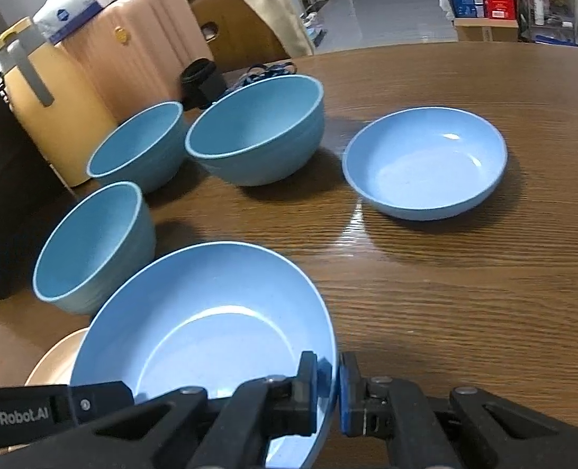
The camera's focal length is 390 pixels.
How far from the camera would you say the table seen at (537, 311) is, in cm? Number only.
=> 21.9
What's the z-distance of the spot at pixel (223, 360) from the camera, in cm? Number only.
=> 17.1
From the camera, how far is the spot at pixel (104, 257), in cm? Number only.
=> 41.3
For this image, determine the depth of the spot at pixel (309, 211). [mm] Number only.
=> 360
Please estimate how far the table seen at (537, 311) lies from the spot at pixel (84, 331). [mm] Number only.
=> 373
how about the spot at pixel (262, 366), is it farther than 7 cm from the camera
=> yes
